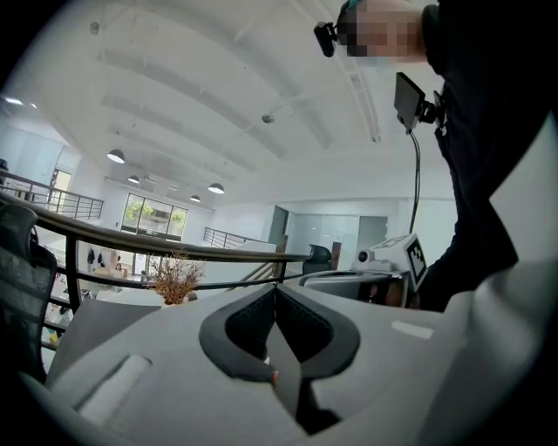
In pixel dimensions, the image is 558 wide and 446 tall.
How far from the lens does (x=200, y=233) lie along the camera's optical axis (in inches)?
236.42

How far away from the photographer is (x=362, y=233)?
359.5 centimetres

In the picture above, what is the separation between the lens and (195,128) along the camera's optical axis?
2.826m

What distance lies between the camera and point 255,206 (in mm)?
4723

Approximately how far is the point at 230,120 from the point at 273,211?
287.4cm

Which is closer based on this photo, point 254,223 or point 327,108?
point 327,108

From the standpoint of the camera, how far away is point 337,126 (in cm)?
218.8

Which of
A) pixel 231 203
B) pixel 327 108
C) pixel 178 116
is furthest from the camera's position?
pixel 231 203

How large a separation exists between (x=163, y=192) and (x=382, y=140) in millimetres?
7360

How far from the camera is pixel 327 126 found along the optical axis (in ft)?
7.463

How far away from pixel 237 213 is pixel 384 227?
523.4 cm

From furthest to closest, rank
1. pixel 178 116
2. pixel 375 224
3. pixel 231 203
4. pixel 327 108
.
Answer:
pixel 231 203
pixel 375 224
pixel 178 116
pixel 327 108

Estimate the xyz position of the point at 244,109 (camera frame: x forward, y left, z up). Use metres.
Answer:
(2.272, 0.708, 2.412)

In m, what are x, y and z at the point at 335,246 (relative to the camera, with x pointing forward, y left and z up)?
(2.330, -1.079, -0.477)

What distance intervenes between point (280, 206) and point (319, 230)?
1.634 m

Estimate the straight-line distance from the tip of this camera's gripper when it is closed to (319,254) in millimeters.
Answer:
1126

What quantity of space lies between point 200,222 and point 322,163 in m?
5.980

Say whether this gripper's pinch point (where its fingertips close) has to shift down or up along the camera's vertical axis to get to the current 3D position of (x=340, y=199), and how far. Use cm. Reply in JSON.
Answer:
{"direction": "up", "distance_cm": 51.1}

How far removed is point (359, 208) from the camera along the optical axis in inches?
137.01

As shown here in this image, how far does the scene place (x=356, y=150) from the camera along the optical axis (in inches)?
95.14

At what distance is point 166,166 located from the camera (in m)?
4.326

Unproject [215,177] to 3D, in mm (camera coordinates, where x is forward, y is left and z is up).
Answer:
(5042, 2575, 1851)

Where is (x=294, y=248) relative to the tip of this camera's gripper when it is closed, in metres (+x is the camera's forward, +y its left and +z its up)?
(4.812, -0.622, -0.982)

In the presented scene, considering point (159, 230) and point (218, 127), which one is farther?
point (159, 230)

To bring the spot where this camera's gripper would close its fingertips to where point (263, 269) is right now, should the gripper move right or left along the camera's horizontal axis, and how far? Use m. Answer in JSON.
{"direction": "left", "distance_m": 0.331}

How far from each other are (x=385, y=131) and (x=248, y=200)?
429.8cm

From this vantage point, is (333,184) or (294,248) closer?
(333,184)
